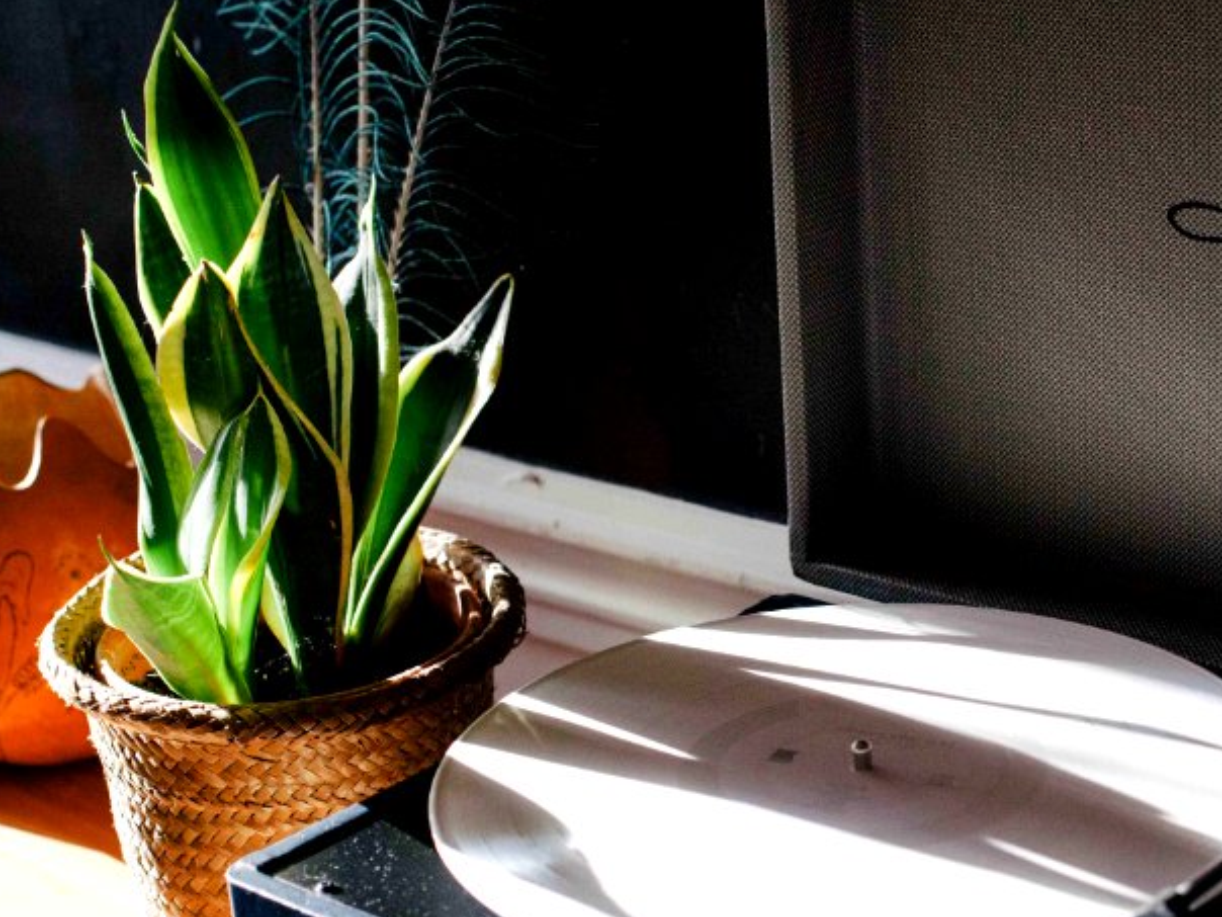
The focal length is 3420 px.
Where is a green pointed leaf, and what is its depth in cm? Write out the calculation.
Location: (427, 442)
Opposite edges: (351, 636), (504, 276)
Size in pixels = √((504 - 351)² + (636 - 276)²) = 391 px
Physical size ≈ 15.3 cm
Depth = focal length · physical size / size in pixels = 3420 · 15.3 / 391 = 133.8 cm
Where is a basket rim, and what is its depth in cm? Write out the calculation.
Location: (385, 697)
Opposite edges: (53, 689), (527, 620)
Size in pixels = √((527 - 53)² + (689 - 620)²) = 479 px
Physical size ≈ 18.5 cm
Depth = focal length · physical size / size in pixels = 3420 · 18.5 / 479 = 132.1 cm
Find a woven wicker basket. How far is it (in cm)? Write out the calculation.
Location: (270, 749)
Opposite edges: (120, 835), (525, 612)
Size in pixels = √((525 - 120)² + (835 - 612)²) = 462 px
Physical size ≈ 17.5 cm
Depth = focal length · physical size / size in pixels = 3420 · 17.5 / 462 = 129.5 cm
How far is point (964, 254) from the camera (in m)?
1.365
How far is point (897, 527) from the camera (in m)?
1.428
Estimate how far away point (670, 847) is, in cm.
116.4
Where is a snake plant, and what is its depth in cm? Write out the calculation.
Location: (268, 420)
Opposite edges: (177, 13), (304, 693)
Size in pixels = √((304 - 177)² + (693 - 13)²) = 692 px
Physical size ≈ 26.2 cm
Depth = focal length · physical size / size in pixels = 3420 · 26.2 / 692 = 129.5 cm
